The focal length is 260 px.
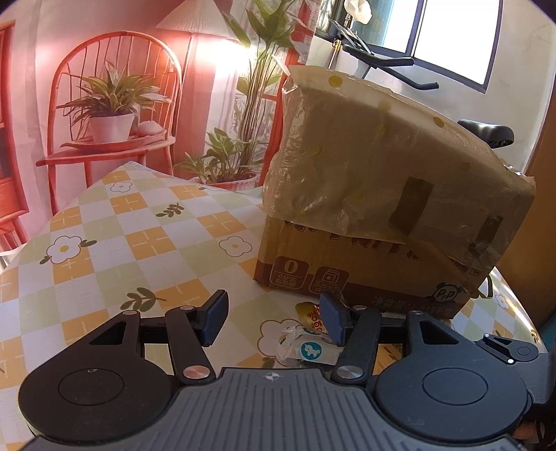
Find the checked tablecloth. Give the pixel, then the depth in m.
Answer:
(131,242), 0.301 m

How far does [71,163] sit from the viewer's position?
58.3 centimetres

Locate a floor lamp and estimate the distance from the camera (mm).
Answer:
(194, 21), 546 mm

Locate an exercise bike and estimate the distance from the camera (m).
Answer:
(485, 132), 0.624 m

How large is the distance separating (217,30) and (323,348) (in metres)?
0.869

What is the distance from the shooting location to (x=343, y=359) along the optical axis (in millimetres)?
66

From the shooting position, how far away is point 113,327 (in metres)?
0.077

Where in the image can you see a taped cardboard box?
(382,194)

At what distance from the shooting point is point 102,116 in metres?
0.567

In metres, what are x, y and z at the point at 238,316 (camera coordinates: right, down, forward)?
(-0.035, 0.081, 0.255)

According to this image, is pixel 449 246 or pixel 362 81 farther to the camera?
pixel 449 246

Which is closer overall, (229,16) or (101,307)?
(101,307)

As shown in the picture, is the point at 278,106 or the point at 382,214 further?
the point at 278,106

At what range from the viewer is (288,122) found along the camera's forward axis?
0.647 ft

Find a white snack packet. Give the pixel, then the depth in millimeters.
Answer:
[306, 351], 189 millimeters

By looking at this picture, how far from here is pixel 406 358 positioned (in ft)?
0.196

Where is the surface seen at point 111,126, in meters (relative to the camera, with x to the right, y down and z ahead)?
(-0.471, -0.320, 0.604)

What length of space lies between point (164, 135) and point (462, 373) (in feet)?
2.893

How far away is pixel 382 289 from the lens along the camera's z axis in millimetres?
275

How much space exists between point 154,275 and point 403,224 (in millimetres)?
263

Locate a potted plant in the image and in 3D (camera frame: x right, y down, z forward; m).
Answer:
(111, 113), at (-0.464, -0.352, 0.581)

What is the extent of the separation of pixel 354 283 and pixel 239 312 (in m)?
0.127

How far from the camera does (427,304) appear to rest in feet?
0.924
